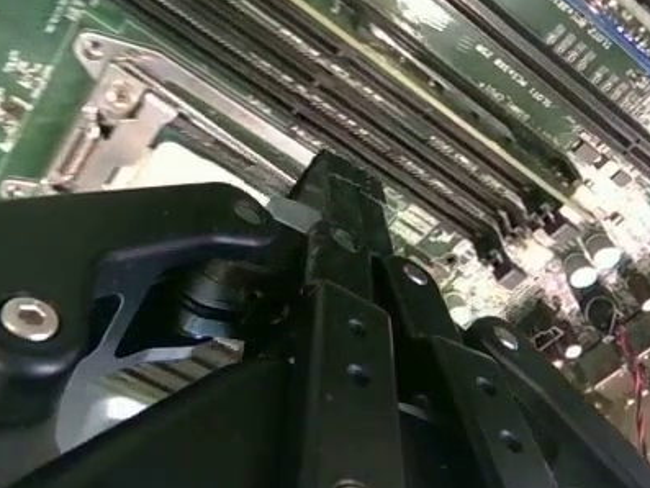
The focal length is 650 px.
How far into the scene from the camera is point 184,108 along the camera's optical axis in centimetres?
17.9

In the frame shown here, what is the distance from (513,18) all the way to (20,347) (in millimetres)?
147

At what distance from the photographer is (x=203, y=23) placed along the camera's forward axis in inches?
6.54

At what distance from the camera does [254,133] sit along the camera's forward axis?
0.185m

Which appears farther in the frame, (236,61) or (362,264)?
(236,61)

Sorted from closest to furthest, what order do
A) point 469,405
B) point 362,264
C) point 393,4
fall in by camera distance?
point 469,405 → point 362,264 → point 393,4

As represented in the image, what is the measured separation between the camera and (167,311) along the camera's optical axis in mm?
107

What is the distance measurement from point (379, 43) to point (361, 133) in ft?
0.089

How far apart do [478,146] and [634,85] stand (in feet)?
0.146

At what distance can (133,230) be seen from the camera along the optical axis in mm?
94

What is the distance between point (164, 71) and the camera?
0.570ft

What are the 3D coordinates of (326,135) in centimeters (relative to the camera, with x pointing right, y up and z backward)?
(0.0, 3.1, -18.6)

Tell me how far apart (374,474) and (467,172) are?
0.449 ft

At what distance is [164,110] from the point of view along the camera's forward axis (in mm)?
176

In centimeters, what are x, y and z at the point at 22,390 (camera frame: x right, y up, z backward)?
(-3.2, -1.6, -6.8)

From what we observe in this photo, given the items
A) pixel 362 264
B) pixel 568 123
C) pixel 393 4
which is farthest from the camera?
pixel 568 123

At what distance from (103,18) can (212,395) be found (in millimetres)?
125

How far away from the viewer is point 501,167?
192 millimetres

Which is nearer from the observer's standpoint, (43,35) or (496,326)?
(496,326)

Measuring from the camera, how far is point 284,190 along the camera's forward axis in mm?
196

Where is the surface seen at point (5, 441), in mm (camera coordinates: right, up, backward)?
(-35, -21, -69)

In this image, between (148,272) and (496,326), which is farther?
(496,326)

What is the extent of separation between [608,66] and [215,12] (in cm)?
10.7
